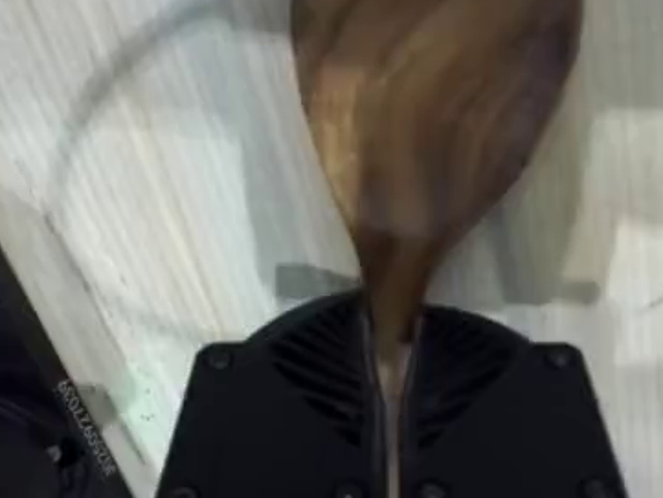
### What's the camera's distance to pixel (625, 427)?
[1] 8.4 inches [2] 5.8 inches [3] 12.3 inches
1

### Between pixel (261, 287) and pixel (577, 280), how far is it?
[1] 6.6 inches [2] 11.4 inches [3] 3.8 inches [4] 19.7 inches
3

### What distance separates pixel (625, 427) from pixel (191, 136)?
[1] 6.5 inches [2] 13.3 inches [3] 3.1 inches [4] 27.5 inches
1

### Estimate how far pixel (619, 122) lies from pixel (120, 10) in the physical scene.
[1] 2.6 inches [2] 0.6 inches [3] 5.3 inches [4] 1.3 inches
3

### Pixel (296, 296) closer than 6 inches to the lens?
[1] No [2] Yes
1

